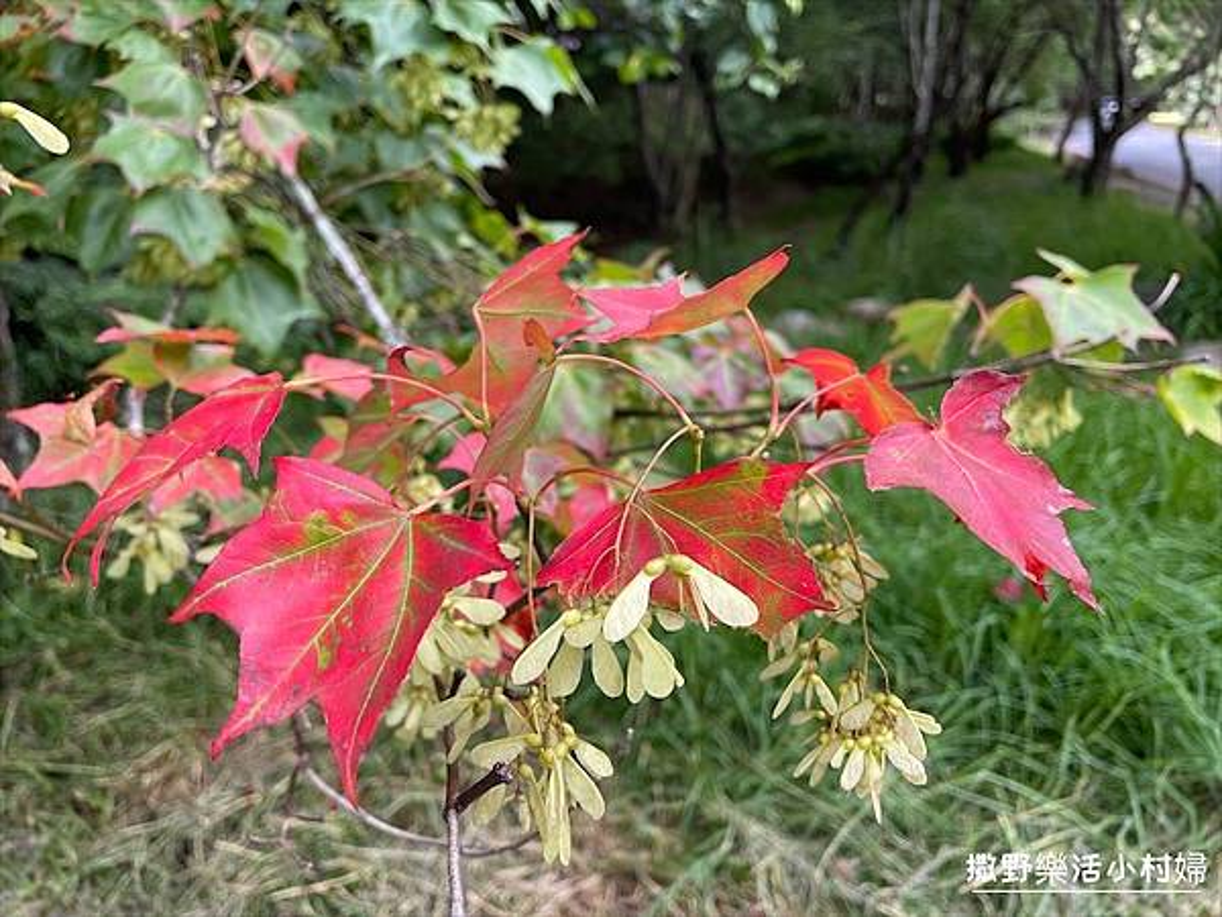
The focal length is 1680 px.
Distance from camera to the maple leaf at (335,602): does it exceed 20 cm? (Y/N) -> Y.
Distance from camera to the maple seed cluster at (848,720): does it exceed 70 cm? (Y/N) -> N.
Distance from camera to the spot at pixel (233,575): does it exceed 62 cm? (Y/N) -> N.
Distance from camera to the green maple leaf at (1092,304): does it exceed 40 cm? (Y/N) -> Y.
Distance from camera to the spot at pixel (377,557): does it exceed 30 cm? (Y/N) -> Y.
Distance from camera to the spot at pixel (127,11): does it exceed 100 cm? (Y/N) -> N.
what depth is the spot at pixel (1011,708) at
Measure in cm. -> 90.8 cm.
